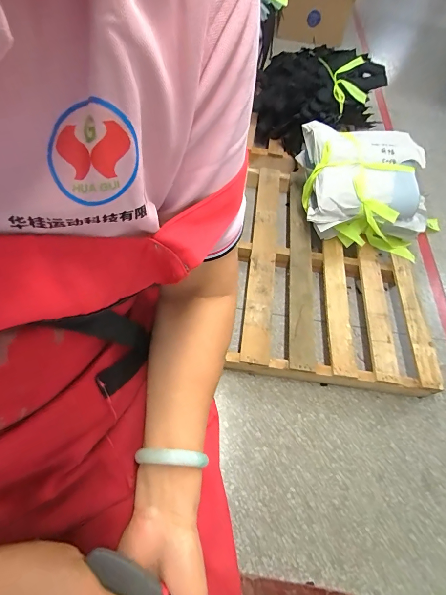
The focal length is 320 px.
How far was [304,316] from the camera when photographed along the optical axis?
44.69 inches

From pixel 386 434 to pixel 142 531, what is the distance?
101.2 cm

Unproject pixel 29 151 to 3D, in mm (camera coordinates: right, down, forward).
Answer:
(-91, -69, 147)

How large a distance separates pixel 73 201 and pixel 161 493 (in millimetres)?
268

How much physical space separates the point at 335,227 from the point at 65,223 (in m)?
1.288

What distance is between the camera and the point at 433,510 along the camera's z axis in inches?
38.02

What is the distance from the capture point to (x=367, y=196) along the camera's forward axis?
1.163 m

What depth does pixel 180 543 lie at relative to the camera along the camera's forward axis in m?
0.282

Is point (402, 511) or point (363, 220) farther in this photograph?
point (363, 220)

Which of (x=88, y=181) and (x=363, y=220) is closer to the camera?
(x=88, y=181)

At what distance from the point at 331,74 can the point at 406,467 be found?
165.7 cm

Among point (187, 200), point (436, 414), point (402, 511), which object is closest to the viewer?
point (187, 200)

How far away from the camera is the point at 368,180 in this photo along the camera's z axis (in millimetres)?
1174

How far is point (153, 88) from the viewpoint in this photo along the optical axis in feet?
0.473

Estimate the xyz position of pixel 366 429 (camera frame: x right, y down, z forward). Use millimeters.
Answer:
(463, 428, 1062)

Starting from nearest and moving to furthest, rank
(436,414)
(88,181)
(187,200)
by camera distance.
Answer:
1. (88,181)
2. (187,200)
3. (436,414)

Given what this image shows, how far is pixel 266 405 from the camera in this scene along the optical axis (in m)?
1.069

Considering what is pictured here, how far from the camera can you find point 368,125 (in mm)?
1766

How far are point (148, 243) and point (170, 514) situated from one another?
0.246 m

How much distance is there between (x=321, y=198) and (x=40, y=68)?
45.41 inches

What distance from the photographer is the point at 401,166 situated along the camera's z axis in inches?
46.43

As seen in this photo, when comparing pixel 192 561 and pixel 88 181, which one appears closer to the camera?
pixel 88 181

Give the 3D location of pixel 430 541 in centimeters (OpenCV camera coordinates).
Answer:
(57.3, 67.7, 91.9)
